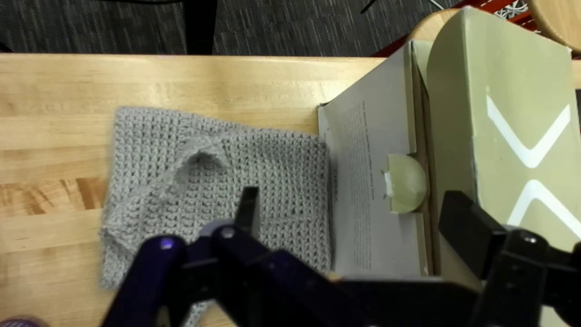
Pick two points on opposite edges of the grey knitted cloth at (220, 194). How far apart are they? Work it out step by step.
Real size ~ 17.9 cm
Edges: (107, 197), (326, 192)
Size in the image = sqrt((326 - 107)**2 + (197 - 192)**2) = 219 px
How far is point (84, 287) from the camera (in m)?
0.271
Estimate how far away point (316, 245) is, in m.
0.284
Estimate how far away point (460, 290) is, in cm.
9.2
